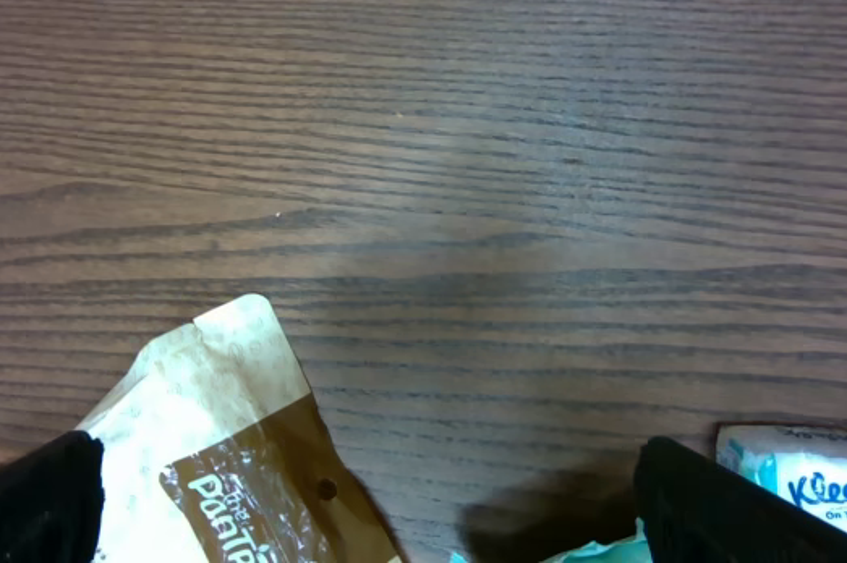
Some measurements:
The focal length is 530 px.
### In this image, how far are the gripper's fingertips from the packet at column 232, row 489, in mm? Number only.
112

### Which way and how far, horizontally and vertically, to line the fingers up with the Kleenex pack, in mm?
right: 123 and down: 39

